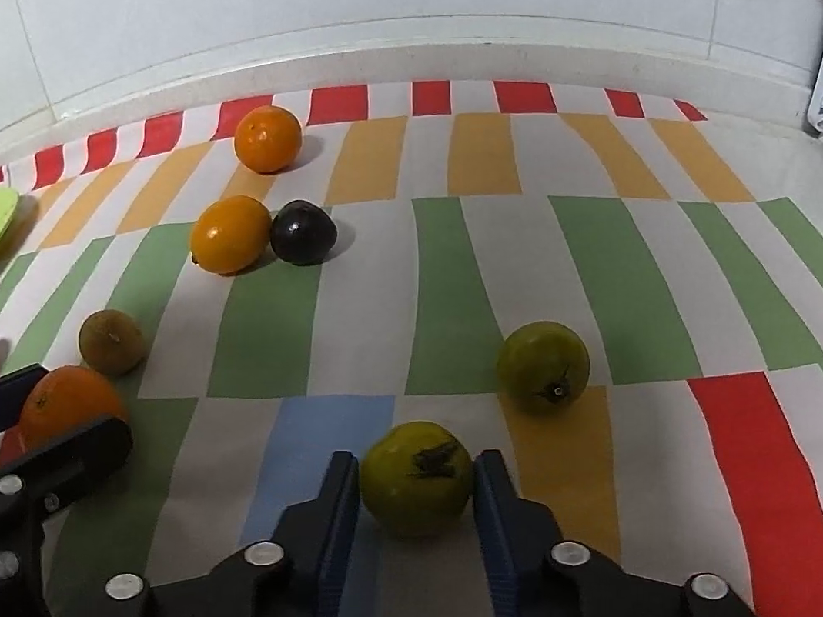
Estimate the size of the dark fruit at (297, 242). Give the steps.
Physical size ≈ 2.6 cm
Edge pixels: (288, 262), (316, 206)
Apparent size = √((316 - 288)² + (262 - 206)²) = 63 px
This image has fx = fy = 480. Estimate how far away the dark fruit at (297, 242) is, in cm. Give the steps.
Distance from the camera = focal length · physical size / apparent size = 480 · 2.6 / 63 = 19.8 cm
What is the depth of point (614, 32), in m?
0.29
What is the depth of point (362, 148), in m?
0.27
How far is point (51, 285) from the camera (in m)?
0.21
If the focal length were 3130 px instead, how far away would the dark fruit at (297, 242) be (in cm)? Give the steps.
Distance from the camera = focal length · physical size / apparent size = 3130 · 2.6 / 63 = 129.2 cm
